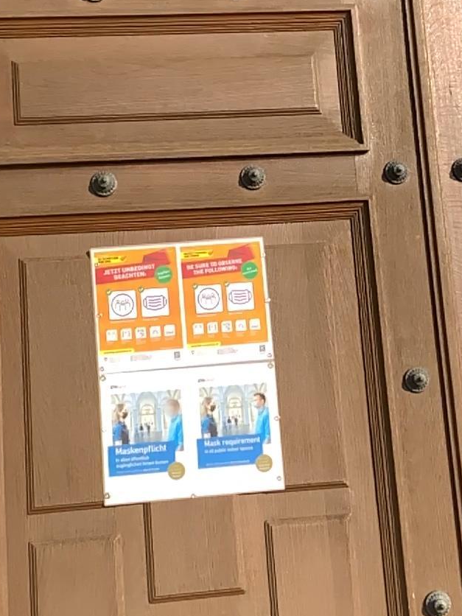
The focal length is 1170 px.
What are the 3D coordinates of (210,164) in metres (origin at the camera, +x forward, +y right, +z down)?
(2.86, -0.05, -0.35)

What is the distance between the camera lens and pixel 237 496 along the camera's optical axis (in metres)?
2.81

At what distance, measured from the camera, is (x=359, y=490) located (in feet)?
9.35

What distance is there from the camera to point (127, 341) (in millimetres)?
2803

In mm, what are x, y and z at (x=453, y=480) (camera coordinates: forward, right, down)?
(2861, 533, 408)

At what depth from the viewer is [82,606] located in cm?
274

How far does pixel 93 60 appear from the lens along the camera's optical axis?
2866 mm

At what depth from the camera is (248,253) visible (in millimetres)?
2859

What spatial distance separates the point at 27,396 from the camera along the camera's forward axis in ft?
9.06

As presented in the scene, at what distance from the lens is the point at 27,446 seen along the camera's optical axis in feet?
9.03

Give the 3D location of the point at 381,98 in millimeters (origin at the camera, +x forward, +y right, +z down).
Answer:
(2927, 380, -529)

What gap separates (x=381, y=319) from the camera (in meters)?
2.88
